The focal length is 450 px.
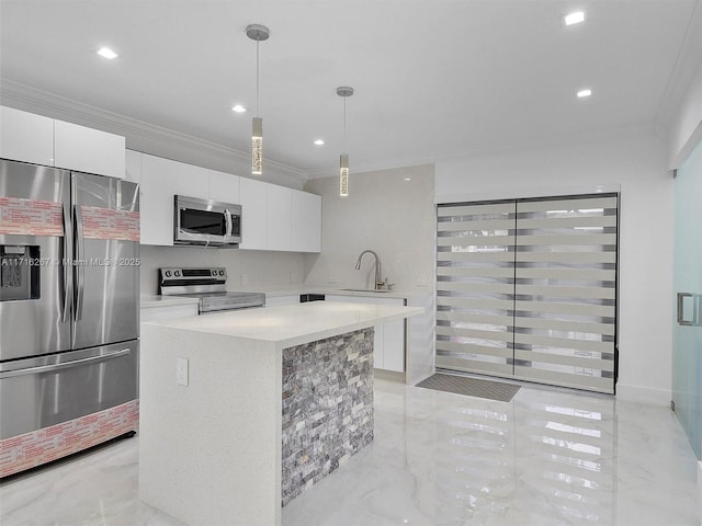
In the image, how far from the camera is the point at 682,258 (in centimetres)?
344

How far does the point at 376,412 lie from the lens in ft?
12.2

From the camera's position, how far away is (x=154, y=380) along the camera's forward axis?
2256 mm

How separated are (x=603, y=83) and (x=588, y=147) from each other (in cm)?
134

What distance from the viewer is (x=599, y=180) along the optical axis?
13.9 feet

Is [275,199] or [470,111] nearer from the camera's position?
[470,111]

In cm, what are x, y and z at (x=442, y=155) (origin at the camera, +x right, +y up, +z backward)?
(103, 121, -499)

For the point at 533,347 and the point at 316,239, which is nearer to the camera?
the point at 533,347

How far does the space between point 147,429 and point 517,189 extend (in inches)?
156

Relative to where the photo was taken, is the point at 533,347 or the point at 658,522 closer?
the point at 658,522

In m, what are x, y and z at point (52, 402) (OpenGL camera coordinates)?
(-1.84, -0.86, -2.74)

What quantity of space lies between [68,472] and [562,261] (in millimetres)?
4356

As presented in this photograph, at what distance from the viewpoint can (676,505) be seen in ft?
7.60

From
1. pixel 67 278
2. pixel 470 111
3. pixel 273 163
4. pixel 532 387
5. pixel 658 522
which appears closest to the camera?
pixel 658 522

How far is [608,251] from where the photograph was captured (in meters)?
4.23

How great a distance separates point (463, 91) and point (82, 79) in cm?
264

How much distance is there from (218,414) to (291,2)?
1.96 m

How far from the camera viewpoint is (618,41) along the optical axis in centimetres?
248

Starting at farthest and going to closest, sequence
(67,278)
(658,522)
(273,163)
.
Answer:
(273,163) > (67,278) > (658,522)

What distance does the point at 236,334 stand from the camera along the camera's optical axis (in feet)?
6.44

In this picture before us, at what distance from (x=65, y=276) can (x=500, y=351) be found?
4008mm

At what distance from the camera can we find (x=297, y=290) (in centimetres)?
527

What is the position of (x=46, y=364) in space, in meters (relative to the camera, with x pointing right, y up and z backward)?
(-1.86, -0.62, -2.72)
